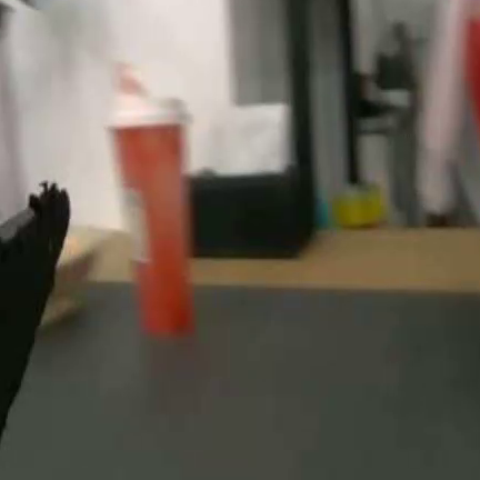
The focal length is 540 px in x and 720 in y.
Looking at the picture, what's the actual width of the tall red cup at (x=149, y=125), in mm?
64 millimetres

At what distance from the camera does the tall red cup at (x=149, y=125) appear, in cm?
53.8 centimetres.

